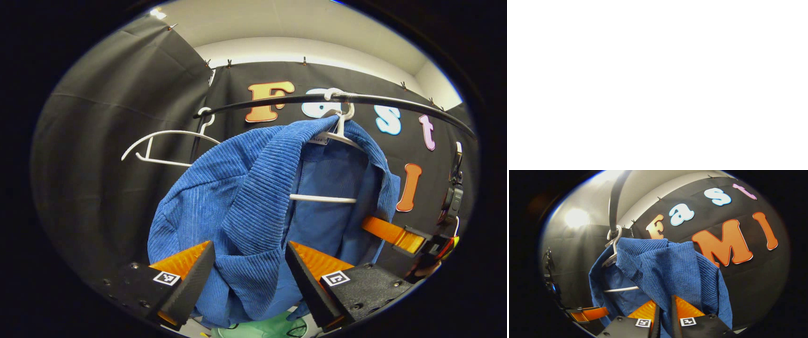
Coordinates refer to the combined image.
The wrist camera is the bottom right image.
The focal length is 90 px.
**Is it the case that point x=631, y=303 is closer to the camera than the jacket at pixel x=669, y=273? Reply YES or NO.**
NO

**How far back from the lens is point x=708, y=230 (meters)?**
0.492

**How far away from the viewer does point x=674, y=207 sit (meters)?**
0.698

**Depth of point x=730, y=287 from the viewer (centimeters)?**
36.9

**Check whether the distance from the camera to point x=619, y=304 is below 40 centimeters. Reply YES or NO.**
YES

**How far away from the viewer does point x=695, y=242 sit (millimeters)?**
561

